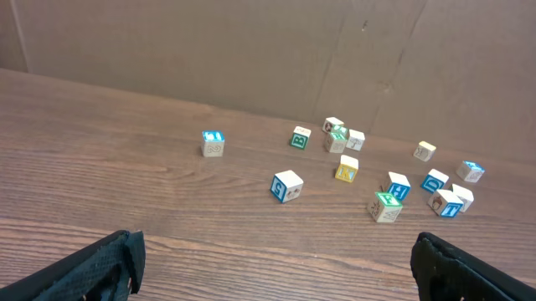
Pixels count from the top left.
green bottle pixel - green bottle not found
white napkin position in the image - white napkin not visible
